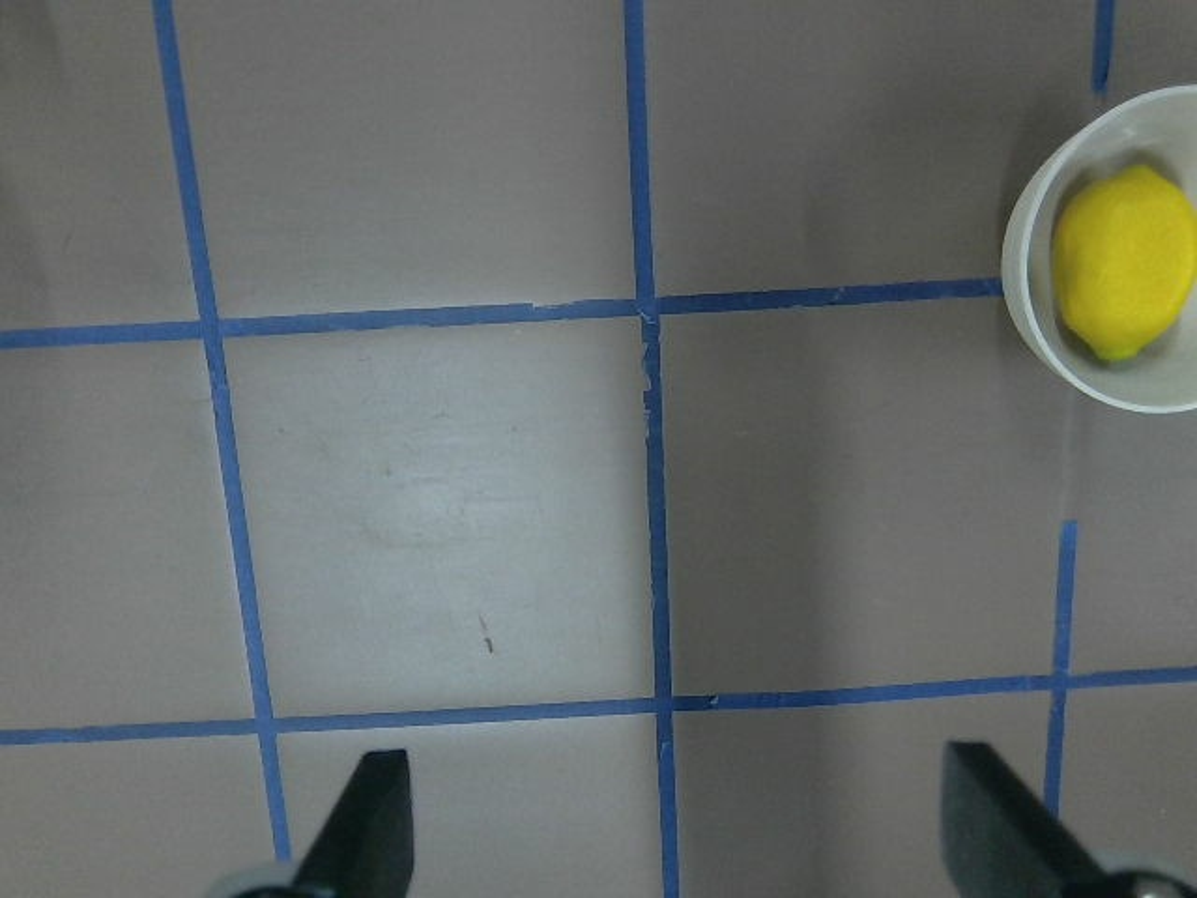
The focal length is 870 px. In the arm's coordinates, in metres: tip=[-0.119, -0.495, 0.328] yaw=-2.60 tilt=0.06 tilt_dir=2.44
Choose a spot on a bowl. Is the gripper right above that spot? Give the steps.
Bowl: at (1149, 130)
Spot straight below the gripper: (618, 453)
Gap right in the picture: about 0.268 m
Gap up in the picture: about 0.163 m
Picture right, in the arm's axes = (cos(yaw), sin(yaw)) = (cos(-2.60), sin(-2.60)) = (-0.857, -0.516)
Picture up, in the arm's axes = (-sin(yaw), cos(yaw)) = (0.516, -0.857)
Move = gap right * picture right + gap up * picture up = 0.268 * (-0.857, -0.516) + 0.163 * (0.516, -0.857) = (-0.146, -0.278) m
New position = tip + move = (-0.119, -0.495) + (-0.146, -0.278) = (-0.265, -0.773) m
Distance to move = sqrt((-0.146)^2 + (-0.278)^2) = 0.314 m
Lined up (within 0.02 m)? 0.314 >= 0.02, so no
